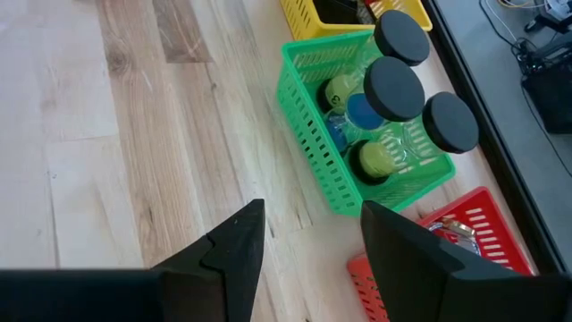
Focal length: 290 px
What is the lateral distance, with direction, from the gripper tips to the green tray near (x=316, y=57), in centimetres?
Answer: right: 1.6 cm
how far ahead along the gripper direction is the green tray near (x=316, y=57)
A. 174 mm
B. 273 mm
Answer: A
